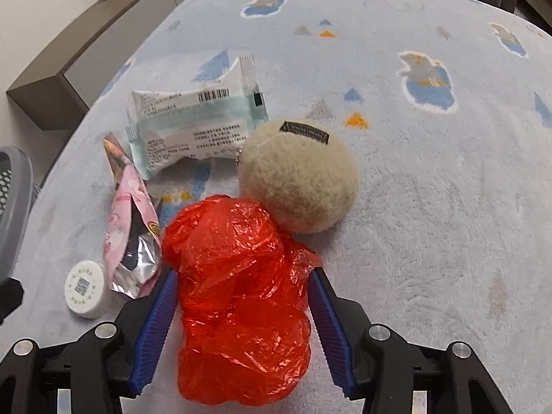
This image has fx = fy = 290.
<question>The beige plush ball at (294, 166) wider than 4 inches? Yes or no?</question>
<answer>No</answer>
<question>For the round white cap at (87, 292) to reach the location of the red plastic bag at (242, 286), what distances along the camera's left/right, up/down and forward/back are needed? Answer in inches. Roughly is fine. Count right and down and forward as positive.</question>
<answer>[4, -1, -2]</answer>
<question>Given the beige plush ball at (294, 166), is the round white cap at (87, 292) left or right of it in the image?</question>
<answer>left</answer>
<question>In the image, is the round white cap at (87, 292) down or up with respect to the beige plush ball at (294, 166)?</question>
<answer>down</answer>
